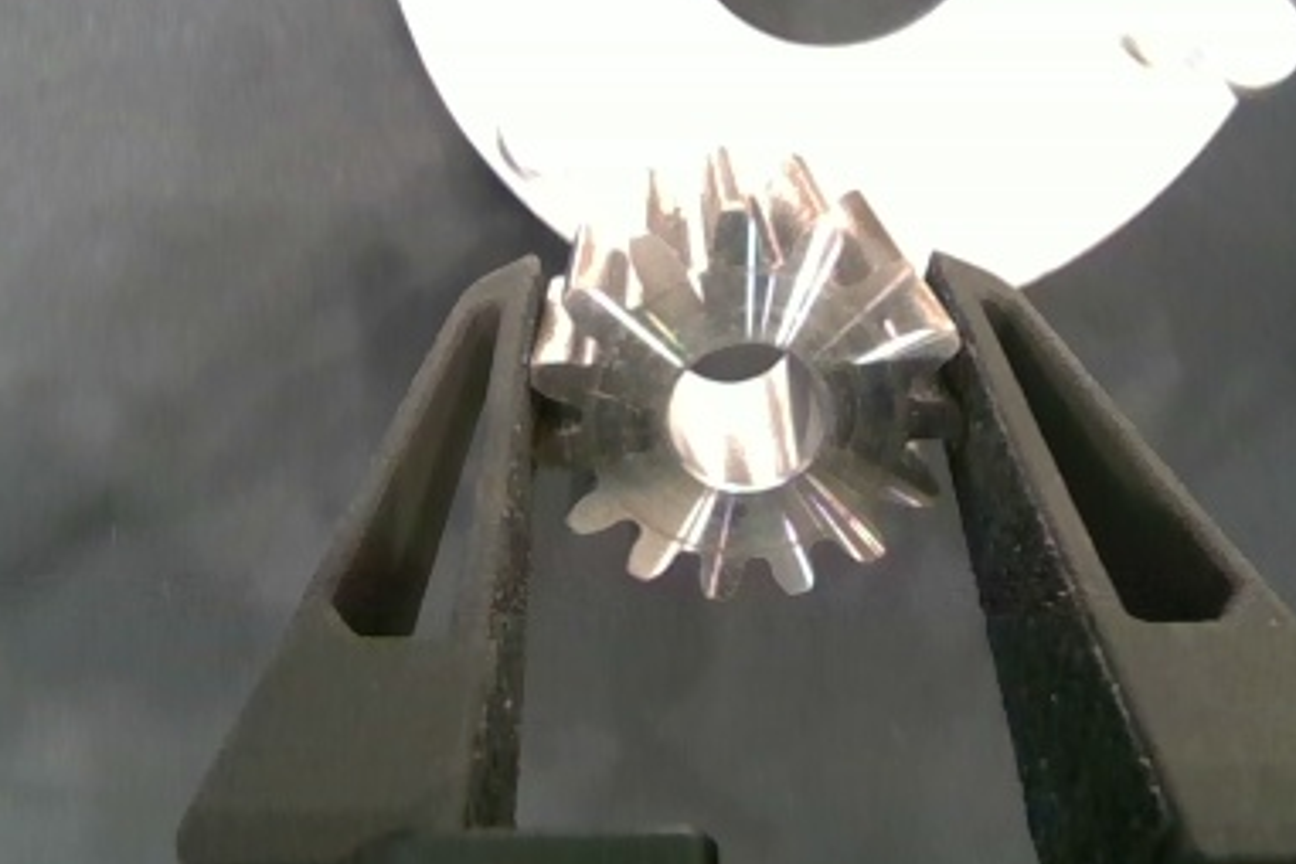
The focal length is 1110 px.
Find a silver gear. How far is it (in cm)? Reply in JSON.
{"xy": [746, 331], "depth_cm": 10.2}
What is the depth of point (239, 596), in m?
0.214
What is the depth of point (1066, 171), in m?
0.173
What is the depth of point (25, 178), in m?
0.186
